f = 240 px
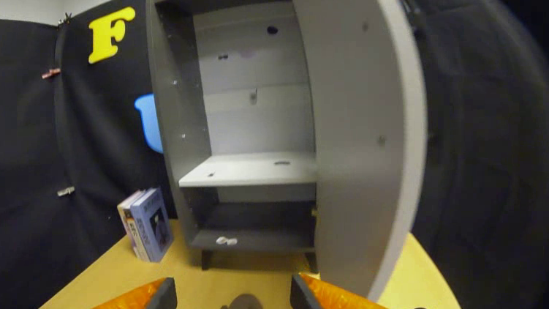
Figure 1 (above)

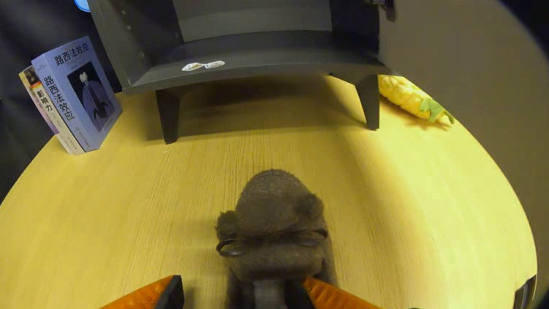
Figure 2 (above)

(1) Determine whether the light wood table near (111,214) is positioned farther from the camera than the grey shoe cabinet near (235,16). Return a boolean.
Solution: False
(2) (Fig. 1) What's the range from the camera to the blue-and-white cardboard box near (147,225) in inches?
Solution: 22.9 inches
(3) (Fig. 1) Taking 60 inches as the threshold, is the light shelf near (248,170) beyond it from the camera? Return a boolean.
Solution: False
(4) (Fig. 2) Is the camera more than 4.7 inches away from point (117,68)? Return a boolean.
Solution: True
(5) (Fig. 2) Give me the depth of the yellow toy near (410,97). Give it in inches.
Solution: 13.9 inches
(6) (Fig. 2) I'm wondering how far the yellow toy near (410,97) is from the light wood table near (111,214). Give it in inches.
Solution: 19.5 inches
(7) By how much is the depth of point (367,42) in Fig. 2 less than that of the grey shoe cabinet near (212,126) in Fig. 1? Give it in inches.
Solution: 17.0 inches
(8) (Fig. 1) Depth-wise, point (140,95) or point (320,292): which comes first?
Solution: Point (320,292)
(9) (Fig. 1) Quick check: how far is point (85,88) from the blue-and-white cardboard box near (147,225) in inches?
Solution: 28.5 inches
